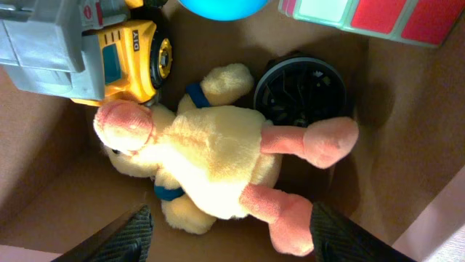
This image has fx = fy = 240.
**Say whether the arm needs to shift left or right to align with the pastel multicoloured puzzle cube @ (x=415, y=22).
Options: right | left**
right

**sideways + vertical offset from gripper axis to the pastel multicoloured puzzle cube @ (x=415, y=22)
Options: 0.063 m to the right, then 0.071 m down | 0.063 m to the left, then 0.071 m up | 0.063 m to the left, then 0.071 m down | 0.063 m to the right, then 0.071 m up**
0.063 m to the right, then 0.071 m up

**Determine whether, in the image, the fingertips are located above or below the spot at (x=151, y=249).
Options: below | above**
above

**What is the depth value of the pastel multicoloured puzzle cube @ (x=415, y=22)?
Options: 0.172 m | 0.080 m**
0.080 m

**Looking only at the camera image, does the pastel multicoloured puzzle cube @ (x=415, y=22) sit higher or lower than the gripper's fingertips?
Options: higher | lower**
higher

